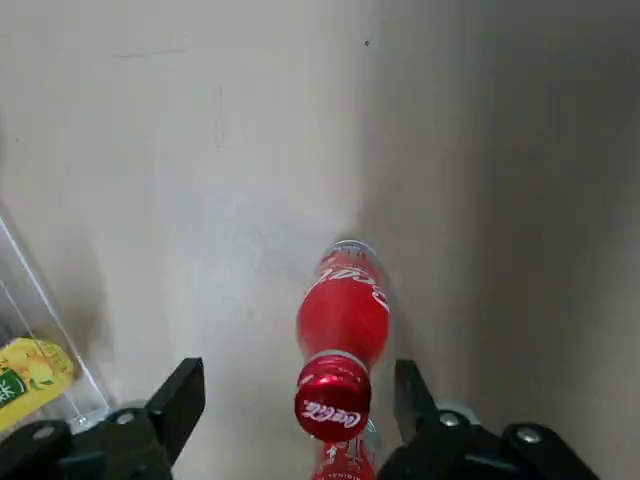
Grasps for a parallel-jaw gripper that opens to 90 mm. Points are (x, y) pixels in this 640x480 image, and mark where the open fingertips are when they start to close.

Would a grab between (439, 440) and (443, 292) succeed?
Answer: No

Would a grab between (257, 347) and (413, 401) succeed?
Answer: Yes

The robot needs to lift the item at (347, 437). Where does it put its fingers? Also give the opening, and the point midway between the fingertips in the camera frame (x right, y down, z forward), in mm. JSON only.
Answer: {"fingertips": [[280, 340], [399, 362]], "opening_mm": 51, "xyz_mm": [7, 45, 164]}

